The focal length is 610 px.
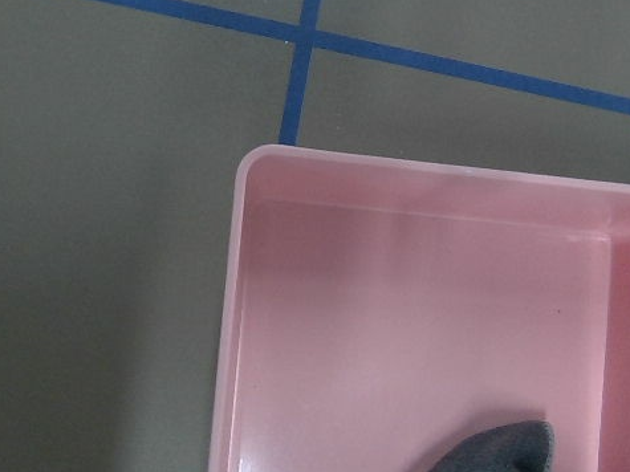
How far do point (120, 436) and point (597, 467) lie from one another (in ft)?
0.928

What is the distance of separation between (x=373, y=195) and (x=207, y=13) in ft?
0.472

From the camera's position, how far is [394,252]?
36.1 cm

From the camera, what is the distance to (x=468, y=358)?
0.365 metres

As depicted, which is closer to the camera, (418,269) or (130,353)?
(130,353)

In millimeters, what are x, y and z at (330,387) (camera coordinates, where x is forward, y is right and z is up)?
(351, 9, -87)

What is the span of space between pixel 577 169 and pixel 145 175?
262 millimetres

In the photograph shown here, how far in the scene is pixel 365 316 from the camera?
14.04 inches

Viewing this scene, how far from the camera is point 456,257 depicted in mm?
367

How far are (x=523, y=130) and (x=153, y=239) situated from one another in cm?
23.1

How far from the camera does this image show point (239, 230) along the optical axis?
0.248 meters

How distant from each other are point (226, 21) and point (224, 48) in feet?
0.051

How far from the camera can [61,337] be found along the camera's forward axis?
33.2 centimetres

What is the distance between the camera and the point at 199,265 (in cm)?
34.5

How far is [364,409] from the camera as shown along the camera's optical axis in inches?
13.92

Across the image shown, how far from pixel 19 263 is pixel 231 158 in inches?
5.08

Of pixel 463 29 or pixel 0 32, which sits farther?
pixel 463 29

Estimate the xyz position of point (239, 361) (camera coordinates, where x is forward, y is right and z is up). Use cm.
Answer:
(34.3, -4.2, -7.0)

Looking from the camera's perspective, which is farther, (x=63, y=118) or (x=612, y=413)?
(x=612, y=413)

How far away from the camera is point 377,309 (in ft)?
1.175

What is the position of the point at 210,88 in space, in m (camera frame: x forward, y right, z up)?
(0.351, -0.060, 0.085)
